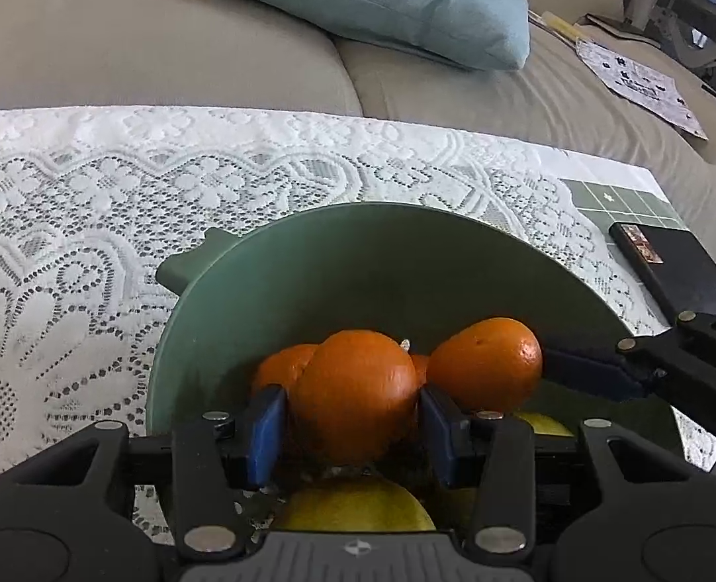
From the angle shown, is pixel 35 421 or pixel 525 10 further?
pixel 525 10

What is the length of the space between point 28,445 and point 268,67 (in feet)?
1.439

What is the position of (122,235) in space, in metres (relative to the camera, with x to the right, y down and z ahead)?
(-0.141, -0.033, 0.272)

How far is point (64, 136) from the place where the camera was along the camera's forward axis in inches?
12.65

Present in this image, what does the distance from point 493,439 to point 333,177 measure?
0.960 ft

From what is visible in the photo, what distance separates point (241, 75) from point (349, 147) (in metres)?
0.159

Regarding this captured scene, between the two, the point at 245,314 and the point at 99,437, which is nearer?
the point at 99,437

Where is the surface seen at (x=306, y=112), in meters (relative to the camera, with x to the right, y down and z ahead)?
(-0.047, -0.160, 0.423)

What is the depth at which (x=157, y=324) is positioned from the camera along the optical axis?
0.237 meters

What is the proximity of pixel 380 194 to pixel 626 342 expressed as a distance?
0.236 metres

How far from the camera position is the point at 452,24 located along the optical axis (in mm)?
530

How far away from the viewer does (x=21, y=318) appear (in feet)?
0.700

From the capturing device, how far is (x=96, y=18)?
0.468 meters

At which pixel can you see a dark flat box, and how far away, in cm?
[672, 267], 39.0 cm

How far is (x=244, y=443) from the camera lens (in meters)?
0.104

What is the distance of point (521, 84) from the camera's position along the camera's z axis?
0.620 metres

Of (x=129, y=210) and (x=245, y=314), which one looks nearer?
(x=245, y=314)

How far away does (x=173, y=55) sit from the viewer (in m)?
0.447

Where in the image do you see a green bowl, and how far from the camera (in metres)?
(388, 260), 0.224 metres
